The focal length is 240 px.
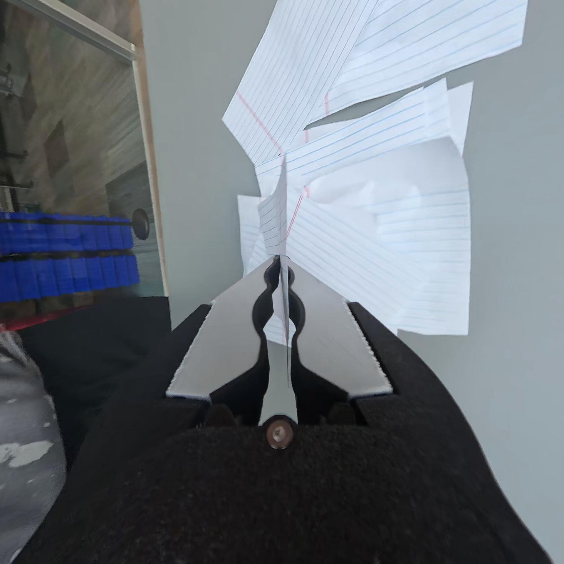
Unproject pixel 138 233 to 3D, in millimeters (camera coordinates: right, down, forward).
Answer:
(-1206, -409, 1992)

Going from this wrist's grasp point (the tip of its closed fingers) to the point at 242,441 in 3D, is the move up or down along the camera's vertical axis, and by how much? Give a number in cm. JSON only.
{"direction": "down", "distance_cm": 4.8}

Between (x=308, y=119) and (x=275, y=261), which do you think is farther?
(x=308, y=119)

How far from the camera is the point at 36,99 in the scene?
3006 millimetres

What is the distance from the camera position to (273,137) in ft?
0.661

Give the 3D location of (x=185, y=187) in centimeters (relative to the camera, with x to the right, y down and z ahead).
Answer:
(-11.7, -11.5, 28.8)

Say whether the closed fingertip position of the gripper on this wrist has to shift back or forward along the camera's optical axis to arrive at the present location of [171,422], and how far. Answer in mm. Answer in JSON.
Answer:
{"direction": "back", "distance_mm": 95}

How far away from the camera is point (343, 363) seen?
72 millimetres

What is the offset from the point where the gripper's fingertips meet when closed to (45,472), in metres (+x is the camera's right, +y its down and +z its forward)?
(-0.275, 0.235, 0.122)

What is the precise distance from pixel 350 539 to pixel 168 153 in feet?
1.194

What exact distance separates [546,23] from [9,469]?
0.546m

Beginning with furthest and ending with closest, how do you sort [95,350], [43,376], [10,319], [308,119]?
[10,319], [95,350], [43,376], [308,119]

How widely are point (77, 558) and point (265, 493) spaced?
0.098ft

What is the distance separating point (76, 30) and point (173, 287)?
2081 mm

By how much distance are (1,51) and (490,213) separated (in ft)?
19.848

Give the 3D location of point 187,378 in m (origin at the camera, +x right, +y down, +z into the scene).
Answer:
(-0.027, 0.027, 0.067)

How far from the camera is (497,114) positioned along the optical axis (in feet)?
0.397

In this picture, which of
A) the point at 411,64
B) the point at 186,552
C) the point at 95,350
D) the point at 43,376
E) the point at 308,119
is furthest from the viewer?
the point at 95,350

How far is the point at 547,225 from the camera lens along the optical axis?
11.6 cm

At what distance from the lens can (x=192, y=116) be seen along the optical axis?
262 mm

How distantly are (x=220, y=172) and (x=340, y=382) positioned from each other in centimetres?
24.5

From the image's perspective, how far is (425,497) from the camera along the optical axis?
4.3 cm

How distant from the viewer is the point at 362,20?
142mm

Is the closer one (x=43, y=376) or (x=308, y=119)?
(x=308, y=119)

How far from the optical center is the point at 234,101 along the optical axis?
222 mm

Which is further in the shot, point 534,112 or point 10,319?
point 10,319

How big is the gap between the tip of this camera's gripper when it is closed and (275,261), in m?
0.026
